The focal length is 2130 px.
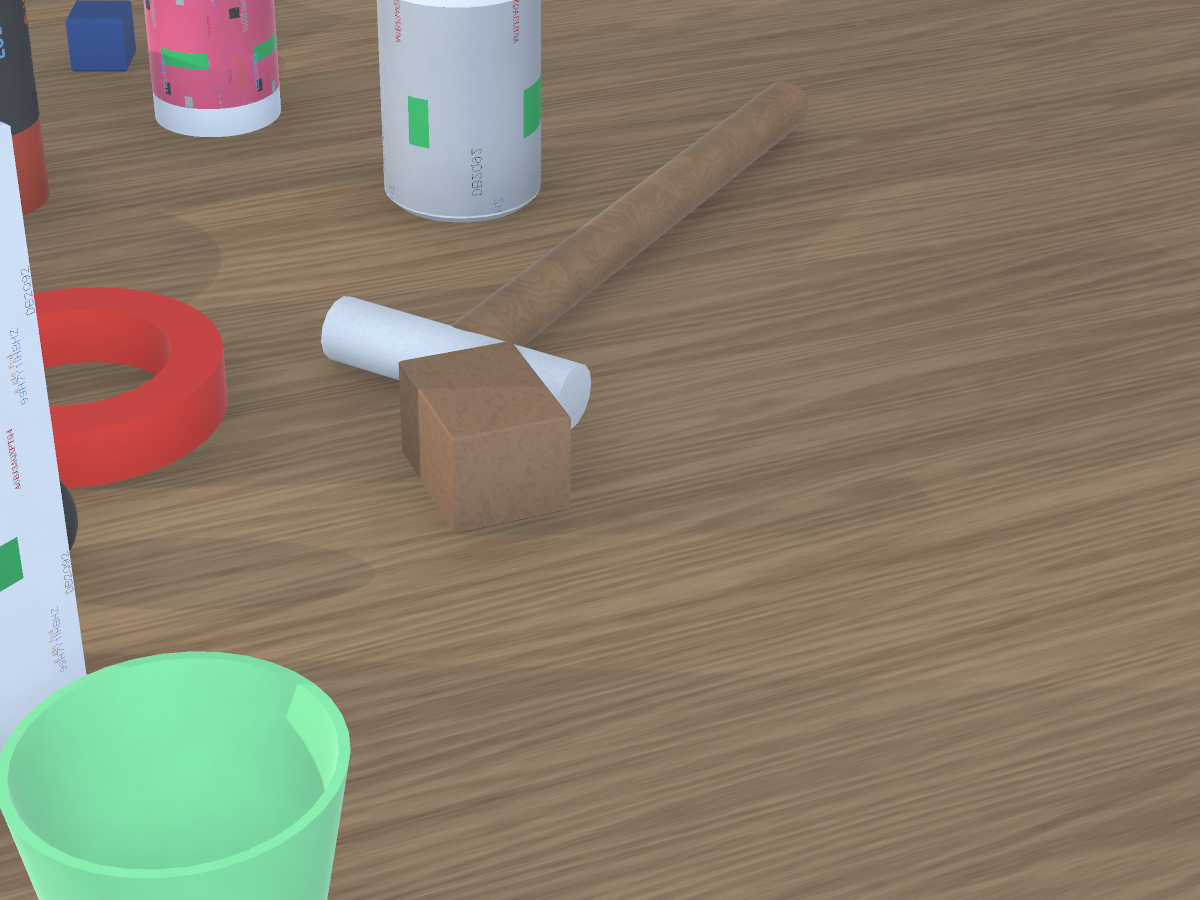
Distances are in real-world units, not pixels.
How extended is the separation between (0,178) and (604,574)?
0.267 metres

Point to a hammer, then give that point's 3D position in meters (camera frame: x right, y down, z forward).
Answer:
(571, 261), at (-0.012, -0.080, 0.902)

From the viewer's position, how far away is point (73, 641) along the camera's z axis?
65.4cm

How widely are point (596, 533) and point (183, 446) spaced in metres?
0.164

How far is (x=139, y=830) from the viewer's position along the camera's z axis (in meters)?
0.587

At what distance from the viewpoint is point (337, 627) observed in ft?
2.358

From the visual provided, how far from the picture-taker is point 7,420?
60.2 cm

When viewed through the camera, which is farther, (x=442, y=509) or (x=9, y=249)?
(x=442, y=509)

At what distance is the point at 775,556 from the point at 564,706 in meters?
0.114

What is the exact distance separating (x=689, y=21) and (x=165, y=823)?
0.736 m

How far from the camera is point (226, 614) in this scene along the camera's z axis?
28.51 inches

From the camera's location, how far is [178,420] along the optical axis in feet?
2.627

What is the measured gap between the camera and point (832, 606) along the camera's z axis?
734 mm

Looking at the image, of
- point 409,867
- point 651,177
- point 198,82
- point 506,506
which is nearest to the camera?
point 409,867

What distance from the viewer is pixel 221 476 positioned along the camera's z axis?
0.798m

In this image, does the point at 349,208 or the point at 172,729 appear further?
the point at 349,208

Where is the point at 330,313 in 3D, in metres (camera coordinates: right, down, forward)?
(-0.108, -0.055, 0.859)

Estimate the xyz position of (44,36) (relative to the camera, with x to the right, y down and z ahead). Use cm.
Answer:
(-30.7, -22.9, 118.0)
